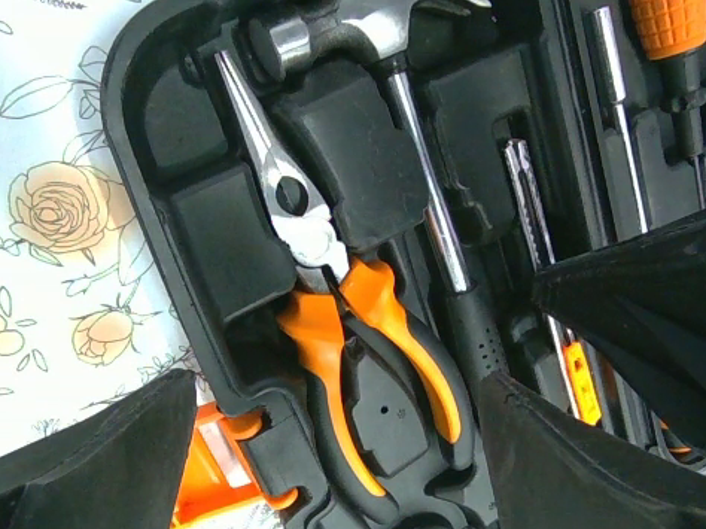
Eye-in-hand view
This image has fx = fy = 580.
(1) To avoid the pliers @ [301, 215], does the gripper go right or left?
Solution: right
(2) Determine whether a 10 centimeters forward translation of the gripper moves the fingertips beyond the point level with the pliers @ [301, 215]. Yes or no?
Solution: yes
